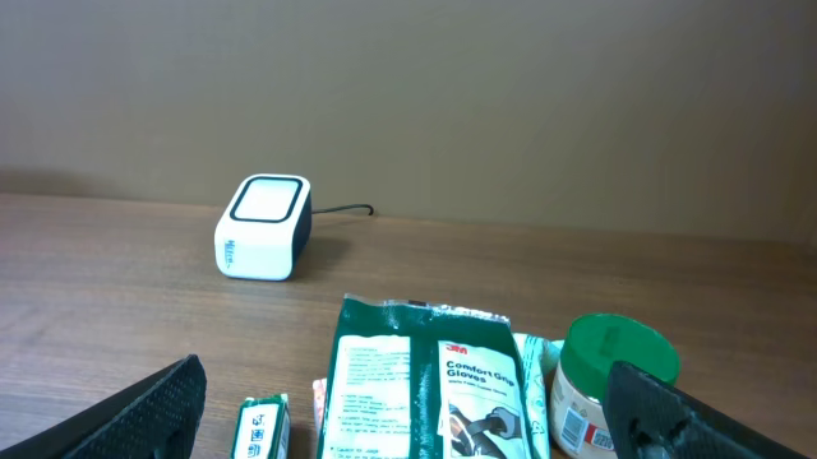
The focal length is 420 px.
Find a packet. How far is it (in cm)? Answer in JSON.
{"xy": [427, 390], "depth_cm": 26.2}
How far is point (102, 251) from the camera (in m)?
0.518
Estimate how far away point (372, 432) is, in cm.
24.4
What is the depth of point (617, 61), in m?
0.518
